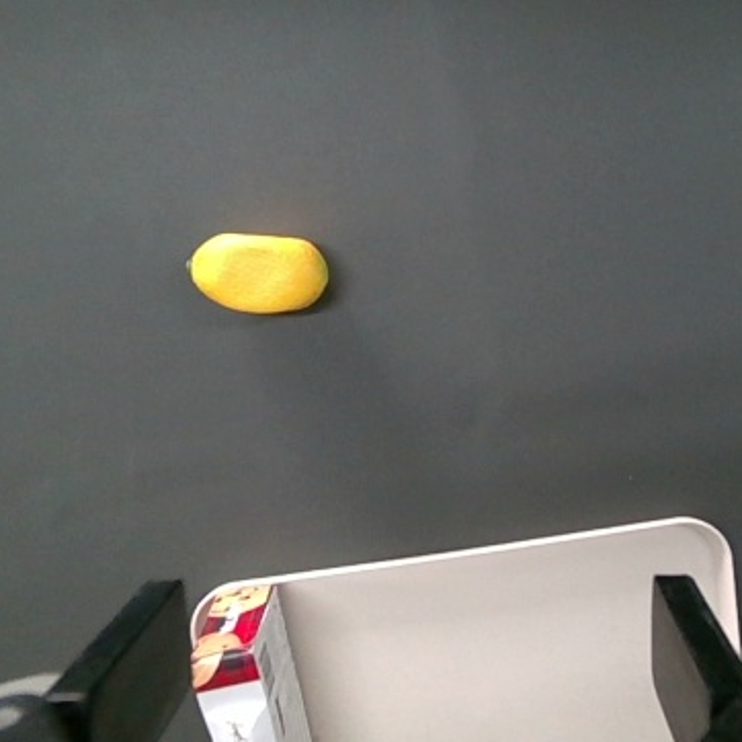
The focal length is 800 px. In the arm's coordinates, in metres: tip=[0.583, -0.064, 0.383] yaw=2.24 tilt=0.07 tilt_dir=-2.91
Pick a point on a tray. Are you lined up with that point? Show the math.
Tray: at (509, 646)
Spot straight below the gripper: (435, 349)
Gap right in the image ~ 0.049 m
Gap up in the image ~ -0.214 m
Image right, in the arm's axes = (cos(yaw), sin(yaw)) = (cos(2.24), sin(2.24)) = (-0.620, 0.784)
Image up, in the arm's axes = (-sin(yaw), cos(yaw)) = (-0.784, -0.620)
Move = gap right * image right + gap up * image up = 0.049 * (-0.620, 0.784) + (-0.214) * (-0.784, -0.620) = (0.137, 0.171) m
Target = tip + move = (0.583, -0.064) + (0.137, 0.171) = (0.720, 0.107) m
Length of the move = sqrt(0.137**2 + 0.171**2) = 0.219 m
Lined up (within 0.02 m)? 0.219 >= 0.02, so no
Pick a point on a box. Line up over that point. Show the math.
Box: at (242, 693)
Spot straight below the gripper: (435, 349)
Gap right in the image ~ -0.117 m
Gap up in the image ~ -0.196 m
Image right, in the arm's axes = (cos(yaw), sin(yaw)) = (cos(2.24), sin(2.24)) = (-0.620, 0.784)
Image up, in the arm's axes = (-sin(yaw), cos(yaw)) = (-0.784, -0.620)
Move = gap right * image right + gap up * image up = -0.117 * (-0.620, 0.784) + (-0.196) * (-0.784, -0.620) = (0.226, 0.030) m
Target = tip + move = (0.583, -0.064) + (0.226, 0.030) = (0.809, -0.034) m
Length of the move = sqrt(0.226**2 + 0.030**2) = 0.228 m
Lined up before the move (within 0.02 m)? 0.228 >= 0.02, so no
